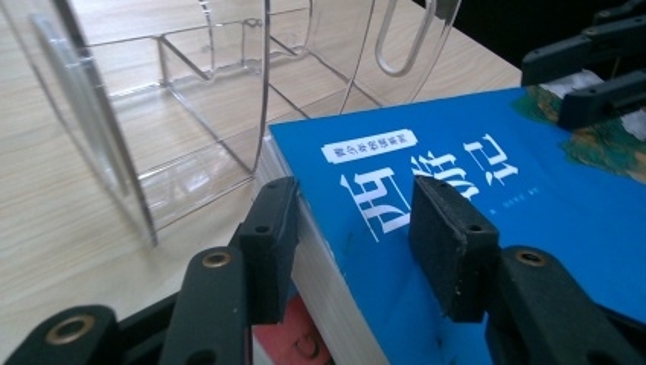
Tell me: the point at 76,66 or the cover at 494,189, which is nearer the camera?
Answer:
The point at 76,66.
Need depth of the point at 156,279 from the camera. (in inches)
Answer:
7.0 in.
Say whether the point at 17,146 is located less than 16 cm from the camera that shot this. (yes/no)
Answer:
No.
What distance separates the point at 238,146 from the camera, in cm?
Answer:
25.0 cm.
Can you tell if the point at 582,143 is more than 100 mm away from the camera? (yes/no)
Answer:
Yes.
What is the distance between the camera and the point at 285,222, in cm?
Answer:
8.0 cm.
